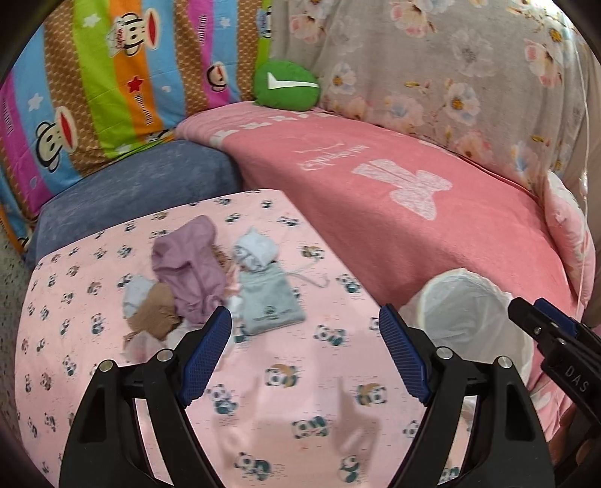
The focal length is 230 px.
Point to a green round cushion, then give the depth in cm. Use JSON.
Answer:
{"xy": [286, 86], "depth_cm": 95.0}

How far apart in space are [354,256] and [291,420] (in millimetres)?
372

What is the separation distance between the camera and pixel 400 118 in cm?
85.8

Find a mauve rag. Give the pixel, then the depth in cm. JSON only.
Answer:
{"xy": [192, 267], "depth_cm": 23.7}

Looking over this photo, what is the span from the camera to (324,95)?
1014 mm

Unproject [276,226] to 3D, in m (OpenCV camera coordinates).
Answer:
(-0.052, -0.034, 0.405)

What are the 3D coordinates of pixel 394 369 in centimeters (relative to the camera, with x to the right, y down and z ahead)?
(10.5, 14.6, 23.1)

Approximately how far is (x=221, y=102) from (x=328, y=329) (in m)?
1.07

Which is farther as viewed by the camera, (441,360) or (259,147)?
(259,147)

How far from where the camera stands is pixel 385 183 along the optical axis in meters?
0.47

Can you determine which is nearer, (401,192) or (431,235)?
(431,235)

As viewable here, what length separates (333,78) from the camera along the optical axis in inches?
35.80

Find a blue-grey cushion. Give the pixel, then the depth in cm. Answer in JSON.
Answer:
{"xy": [142, 188], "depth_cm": 50.8}

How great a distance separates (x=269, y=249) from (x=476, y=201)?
1.810 feet

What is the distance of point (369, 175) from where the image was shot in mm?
495

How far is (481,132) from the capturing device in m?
0.63

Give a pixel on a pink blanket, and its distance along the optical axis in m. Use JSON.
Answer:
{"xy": [412, 210], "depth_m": 0.410}

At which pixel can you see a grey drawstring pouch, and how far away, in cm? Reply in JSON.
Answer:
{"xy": [268, 304], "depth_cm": 28.6}

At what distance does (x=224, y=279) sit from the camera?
26.2cm

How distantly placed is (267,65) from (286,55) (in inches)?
5.26

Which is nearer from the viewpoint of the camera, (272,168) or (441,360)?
(441,360)

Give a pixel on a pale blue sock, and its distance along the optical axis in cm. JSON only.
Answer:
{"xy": [255, 250], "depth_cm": 30.7}

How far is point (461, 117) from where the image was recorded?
0.66 metres
